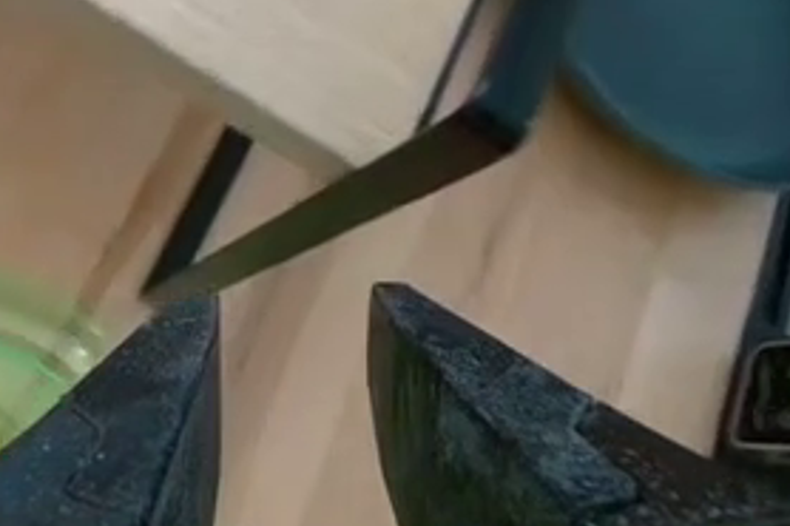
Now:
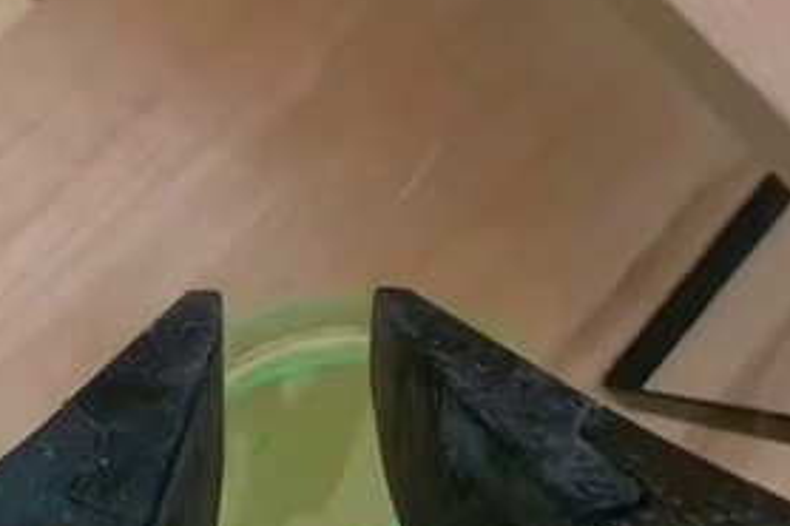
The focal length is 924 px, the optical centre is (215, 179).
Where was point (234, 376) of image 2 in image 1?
out of view
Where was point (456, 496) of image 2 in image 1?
on the gripper
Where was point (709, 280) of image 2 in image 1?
[219, 177]
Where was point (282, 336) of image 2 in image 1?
out of view
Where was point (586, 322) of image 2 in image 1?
[111, 244]
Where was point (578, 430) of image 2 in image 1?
on the gripper
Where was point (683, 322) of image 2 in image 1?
[204, 222]
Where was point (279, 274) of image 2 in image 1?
out of view
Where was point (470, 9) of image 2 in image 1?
out of view
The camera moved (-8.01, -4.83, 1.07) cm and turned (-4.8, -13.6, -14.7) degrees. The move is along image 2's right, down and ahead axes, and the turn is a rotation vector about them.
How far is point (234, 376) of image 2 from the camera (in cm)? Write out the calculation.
Same point in image 1: out of view, so can't triangulate
Depth by eye ≈ 26.8 cm
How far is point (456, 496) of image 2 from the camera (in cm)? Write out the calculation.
Same point in image 1: it moves with the camera, so can't triangulate
Depth by eye ≈ 7.8 cm
